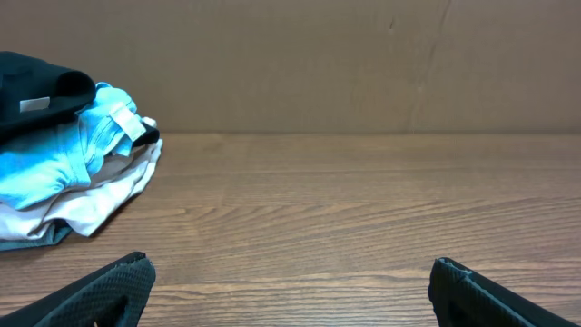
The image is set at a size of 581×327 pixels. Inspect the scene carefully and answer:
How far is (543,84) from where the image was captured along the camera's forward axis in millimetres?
646

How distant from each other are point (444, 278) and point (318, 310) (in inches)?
8.43

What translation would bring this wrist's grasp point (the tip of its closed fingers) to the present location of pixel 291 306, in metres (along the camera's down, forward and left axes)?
(0.100, 0.182, -0.001)

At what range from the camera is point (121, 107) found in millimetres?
388

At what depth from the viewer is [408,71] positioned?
58.8 centimetres

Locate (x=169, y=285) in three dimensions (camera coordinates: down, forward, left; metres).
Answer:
(0.119, 0.288, 0.120)

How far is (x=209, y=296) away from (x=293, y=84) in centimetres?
41.5

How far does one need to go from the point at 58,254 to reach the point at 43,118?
0.146m

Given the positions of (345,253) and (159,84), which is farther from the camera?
(159,84)

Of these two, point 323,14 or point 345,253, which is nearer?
point 345,253

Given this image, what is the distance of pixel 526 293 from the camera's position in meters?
0.303

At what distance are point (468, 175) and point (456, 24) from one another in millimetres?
282

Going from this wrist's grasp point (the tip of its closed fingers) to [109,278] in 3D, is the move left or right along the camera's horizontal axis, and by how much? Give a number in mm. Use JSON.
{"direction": "left", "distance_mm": 45}

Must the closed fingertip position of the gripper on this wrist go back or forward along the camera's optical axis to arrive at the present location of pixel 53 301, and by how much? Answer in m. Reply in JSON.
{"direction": "back", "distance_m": 0.034}

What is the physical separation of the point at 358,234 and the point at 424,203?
0.440 ft

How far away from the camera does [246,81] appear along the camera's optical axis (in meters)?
0.560

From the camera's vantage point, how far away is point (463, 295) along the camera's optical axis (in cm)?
7.8

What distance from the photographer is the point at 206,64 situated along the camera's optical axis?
532 mm

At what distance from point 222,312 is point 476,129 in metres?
0.694

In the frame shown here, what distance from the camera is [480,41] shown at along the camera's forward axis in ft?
1.870

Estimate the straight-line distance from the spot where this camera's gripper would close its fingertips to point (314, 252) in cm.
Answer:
25.3

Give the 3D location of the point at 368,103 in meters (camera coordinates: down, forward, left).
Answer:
(-0.128, 0.617, -0.160)

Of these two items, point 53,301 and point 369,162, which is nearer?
point 53,301

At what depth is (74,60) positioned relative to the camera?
505 mm

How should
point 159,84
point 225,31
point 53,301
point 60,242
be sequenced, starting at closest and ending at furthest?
point 53,301, point 60,242, point 225,31, point 159,84

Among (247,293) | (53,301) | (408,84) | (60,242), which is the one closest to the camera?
(53,301)

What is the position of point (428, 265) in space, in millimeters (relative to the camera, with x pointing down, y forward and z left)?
(114, 330, -154)
